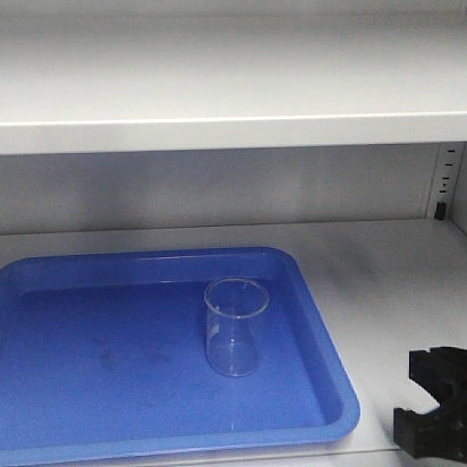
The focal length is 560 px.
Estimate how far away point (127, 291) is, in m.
0.627
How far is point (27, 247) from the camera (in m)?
0.713
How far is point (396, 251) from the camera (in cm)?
71.4
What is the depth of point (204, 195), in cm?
75.8
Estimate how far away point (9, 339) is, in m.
0.551
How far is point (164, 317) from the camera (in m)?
0.587
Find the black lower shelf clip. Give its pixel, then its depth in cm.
(441, 206), 78.2 cm
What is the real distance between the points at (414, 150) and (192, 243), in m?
0.326
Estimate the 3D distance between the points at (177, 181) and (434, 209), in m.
0.365
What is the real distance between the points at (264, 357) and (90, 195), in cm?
33.2
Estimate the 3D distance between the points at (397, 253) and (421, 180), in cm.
12.6
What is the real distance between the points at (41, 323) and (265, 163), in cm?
34.6
